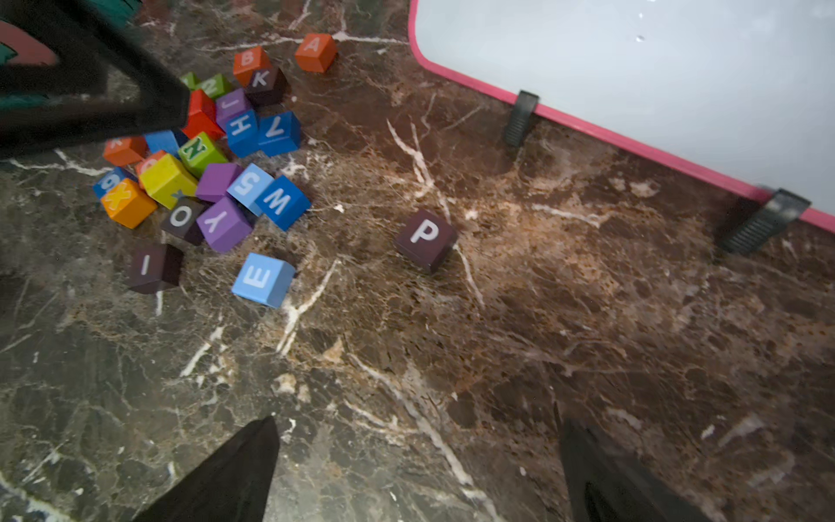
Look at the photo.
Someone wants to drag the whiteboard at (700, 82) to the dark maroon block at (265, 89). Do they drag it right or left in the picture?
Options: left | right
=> left
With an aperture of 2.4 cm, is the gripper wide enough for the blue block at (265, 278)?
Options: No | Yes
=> No
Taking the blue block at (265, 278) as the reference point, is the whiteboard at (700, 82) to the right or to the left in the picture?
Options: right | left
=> right
